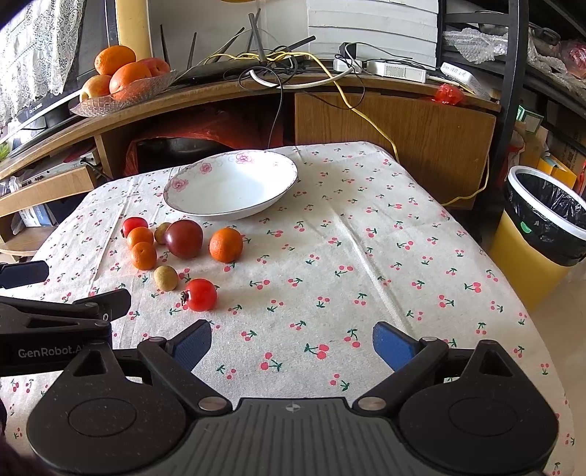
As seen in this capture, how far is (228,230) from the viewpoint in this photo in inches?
10.17

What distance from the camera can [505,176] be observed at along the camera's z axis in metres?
0.521

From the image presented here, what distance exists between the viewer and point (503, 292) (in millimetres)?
195

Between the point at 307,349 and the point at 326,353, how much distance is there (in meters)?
0.014

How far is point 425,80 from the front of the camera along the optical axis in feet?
1.512

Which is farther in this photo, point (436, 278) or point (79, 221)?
point (79, 221)

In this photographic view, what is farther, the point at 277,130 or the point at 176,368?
the point at 277,130

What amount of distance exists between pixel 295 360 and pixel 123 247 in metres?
0.251

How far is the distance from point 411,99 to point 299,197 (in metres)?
0.295

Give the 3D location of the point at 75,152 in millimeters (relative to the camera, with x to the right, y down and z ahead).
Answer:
(-508, -247, 441)

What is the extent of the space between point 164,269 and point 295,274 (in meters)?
0.122

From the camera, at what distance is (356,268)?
25.0cm

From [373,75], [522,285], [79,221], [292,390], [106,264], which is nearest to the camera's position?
[292,390]

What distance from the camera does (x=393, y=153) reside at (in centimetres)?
46.6

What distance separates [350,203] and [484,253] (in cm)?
17.2

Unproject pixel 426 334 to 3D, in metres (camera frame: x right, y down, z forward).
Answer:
(0.104, 0.060, 0.189)

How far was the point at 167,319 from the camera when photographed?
8.47 inches

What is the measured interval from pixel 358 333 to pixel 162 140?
537mm

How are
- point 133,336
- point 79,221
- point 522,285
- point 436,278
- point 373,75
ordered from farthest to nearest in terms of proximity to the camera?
point 373,75 → point 522,285 → point 79,221 → point 436,278 → point 133,336

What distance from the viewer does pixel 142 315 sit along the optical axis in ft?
0.712

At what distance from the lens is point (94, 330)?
90 mm

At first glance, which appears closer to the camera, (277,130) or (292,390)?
(292,390)

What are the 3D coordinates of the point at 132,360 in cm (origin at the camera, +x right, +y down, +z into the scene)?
(-5.1, 3.2, 7.0)
